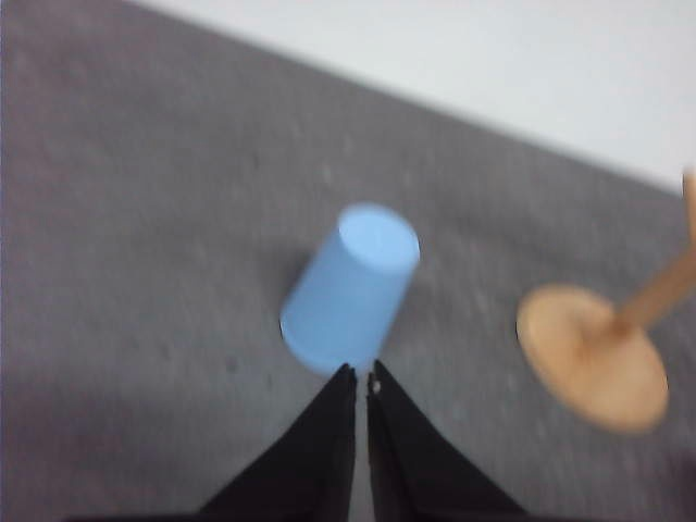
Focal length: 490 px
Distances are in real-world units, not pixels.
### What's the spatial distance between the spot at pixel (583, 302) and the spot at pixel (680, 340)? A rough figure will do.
13 centimeters.

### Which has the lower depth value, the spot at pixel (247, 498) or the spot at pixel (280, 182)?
The spot at pixel (247, 498).

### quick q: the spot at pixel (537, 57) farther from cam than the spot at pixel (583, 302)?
Yes.

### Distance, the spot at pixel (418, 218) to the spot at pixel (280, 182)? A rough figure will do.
15 centimeters.

